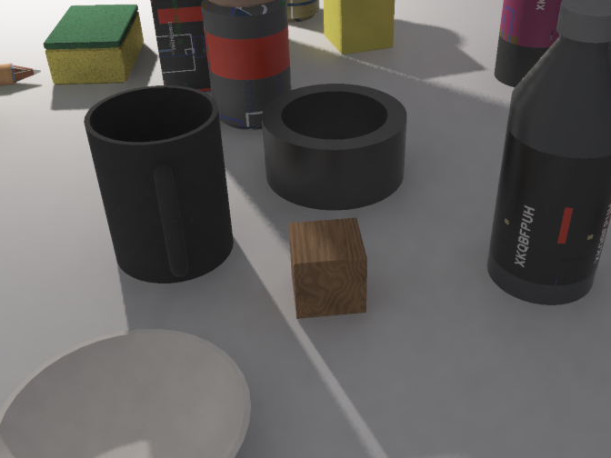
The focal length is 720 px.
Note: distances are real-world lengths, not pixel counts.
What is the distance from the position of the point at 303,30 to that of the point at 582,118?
48.6cm

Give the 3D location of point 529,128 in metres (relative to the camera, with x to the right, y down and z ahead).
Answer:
(0.114, -0.051, 0.361)

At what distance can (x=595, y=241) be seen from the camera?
0.392 metres

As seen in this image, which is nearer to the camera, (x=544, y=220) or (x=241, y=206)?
(x=544, y=220)

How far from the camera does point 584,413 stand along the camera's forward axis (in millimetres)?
348

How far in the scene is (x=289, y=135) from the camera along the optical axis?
19.22 inches

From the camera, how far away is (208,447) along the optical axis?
33.4 centimetres

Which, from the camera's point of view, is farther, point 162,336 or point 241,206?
point 241,206

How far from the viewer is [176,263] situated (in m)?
0.390

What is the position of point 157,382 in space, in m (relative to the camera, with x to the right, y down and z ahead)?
(-0.074, 0.077, 0.368)

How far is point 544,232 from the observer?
0.385m

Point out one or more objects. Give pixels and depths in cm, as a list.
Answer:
- sponge (95, 44): 65.8 cm
- mug (162, 165): 39.2 cm
- cube (328, 267): 39.0 cm

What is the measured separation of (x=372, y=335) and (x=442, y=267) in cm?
7.5

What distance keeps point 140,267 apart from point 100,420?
0.359ft

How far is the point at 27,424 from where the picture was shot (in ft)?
1.115

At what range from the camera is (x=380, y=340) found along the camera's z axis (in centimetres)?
39.5

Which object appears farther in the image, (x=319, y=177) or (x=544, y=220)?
(x=319, y=177)

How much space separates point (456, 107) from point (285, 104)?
6.89 inches
